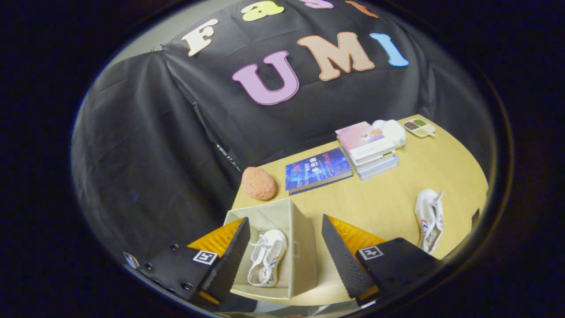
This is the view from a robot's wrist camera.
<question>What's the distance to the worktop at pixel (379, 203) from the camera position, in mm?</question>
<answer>Roughly 372 millimeters</answer>
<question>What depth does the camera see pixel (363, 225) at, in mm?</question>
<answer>Roughly 343 millimeters</answer>
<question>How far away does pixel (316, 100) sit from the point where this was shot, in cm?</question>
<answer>Roughly 69.6 centimeters</answer>
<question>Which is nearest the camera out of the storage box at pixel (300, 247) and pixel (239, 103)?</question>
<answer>The storage box at pixel (300, 247)</answer>
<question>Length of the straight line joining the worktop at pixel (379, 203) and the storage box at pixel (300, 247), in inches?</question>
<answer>Roughly 11.7 inches</answer>
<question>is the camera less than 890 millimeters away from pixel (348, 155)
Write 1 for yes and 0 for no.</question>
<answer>1</answer>
